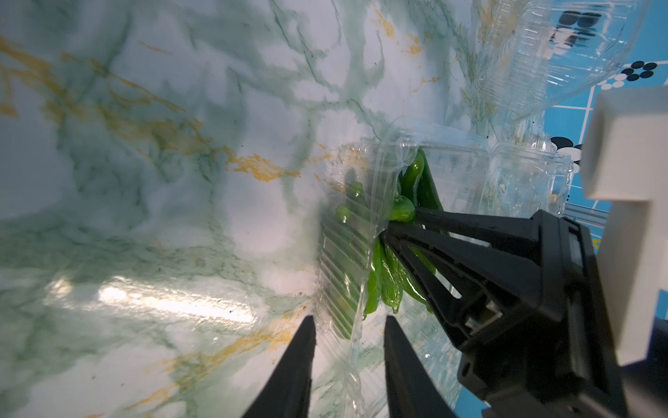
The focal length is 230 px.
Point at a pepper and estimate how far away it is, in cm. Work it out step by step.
Location: (374, 285)
Edge pixels: (371, 313), (380, 240)
Size in pixels = sqrt((380 - 371)**2 + (313 - 240)**2) = 74 px
True size ~ 5.5 cm
Distance = focal length * true size / size in pixels = 230 * 5.5 / 74 = 17.1 cm
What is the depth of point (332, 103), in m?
0.141
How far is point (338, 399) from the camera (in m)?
0.230
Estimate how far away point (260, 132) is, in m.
0.117
